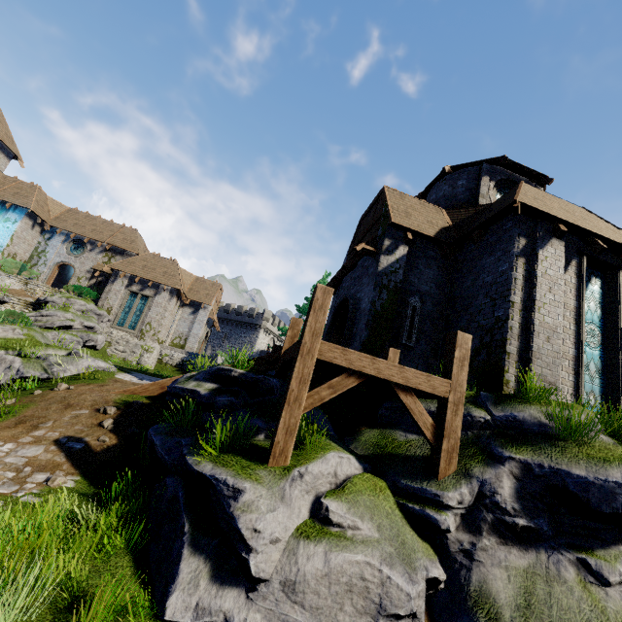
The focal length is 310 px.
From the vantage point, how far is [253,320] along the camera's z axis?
178ft

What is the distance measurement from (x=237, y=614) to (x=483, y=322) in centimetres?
914

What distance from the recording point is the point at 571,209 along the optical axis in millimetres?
11367

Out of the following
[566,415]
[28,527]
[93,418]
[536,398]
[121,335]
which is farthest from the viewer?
[121,335]

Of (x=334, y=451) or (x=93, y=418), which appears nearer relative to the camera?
(x=334, y=451)

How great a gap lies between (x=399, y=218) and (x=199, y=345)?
2740 centimetres

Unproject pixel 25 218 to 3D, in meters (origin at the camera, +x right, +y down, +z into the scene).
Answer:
(-26.61, -8.66, 29.02)

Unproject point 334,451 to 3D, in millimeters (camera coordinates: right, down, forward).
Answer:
(439, 2591, 5738)

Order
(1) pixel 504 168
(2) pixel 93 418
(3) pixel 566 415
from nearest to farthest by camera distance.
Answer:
1. (3) pixel 566 415
2. (2) pixel 93 418
3. (1) pixel 504 168

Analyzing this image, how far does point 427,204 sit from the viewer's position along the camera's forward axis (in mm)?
14523

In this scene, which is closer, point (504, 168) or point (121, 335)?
point (504, 168)

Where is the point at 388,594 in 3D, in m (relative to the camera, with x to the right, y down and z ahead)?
(1.00, 3.66, 4.02)

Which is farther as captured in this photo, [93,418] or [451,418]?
[93,418]

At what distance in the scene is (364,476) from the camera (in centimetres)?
570

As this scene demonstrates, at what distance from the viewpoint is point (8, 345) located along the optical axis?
39.5 ft

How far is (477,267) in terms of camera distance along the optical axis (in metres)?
10.7

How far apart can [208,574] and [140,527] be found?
1507 mm

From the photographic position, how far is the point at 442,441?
5.70 m

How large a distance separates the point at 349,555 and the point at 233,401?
374 cm

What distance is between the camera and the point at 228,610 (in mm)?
3869

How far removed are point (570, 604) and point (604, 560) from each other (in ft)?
2.94

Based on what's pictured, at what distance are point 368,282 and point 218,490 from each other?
29.2ft

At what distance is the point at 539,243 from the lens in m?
9.27
